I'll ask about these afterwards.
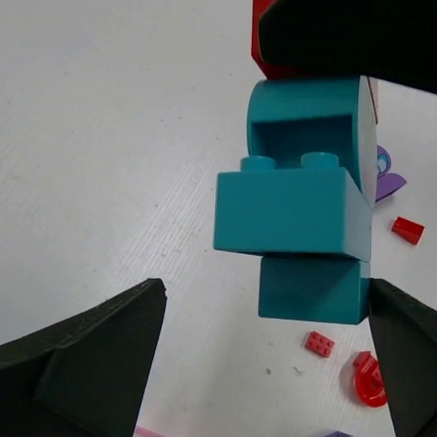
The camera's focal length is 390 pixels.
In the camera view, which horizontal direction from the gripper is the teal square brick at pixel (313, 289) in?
right
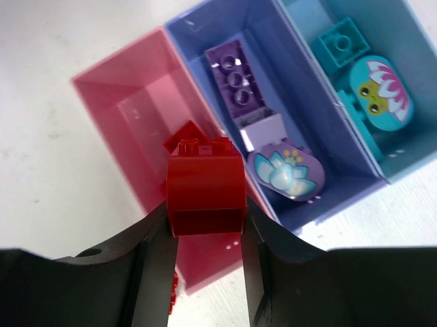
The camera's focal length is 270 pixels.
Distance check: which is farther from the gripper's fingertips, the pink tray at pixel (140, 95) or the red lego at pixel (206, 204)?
the pink tray
